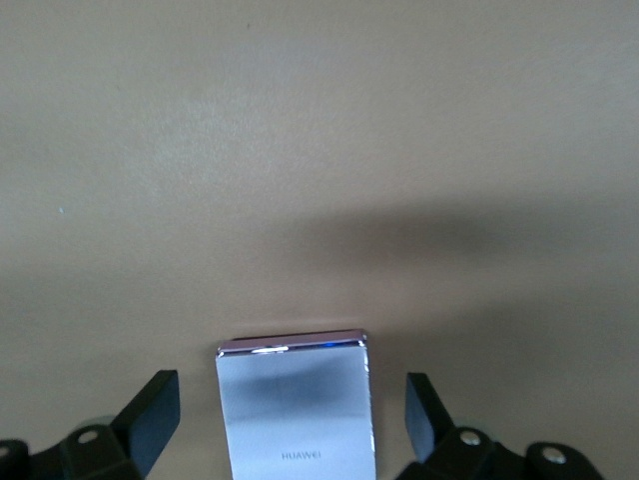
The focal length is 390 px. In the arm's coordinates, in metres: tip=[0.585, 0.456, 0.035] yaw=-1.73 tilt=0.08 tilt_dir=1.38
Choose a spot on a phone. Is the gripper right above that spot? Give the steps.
Phone: pixel (299, 410)
Where the gripper would land: (302, 362)
Offset right in the picture ~ -0.002 m
Offset up in the picture ~ -0.026 m
Picture right, in the arm's axes = (cos(yaw), sin(yaw)) = (cos(-1.73), sin(-1.73)) = (-0.159, -0.987)
Picture up, in the arm's axes = (-sin(yaw), cos(yaw)) = (0.987, -0.159)
Move = offset right * picture right + offset up * picture up = -0.002 * (-0.159, -0.987) + (-0.026) * (0.987, -0.159) = (-0.025, 0.006) m
Goal = tip + move = (0.585, 0.456) + (-0.025, 0.006) = (0.560, 0.462) m
Distance to move = sqrt((-0.025)**2 + 0.006**2) = 0.026 m
Lined up (within 0.02 m)? 0.026 >= 0.02, so no
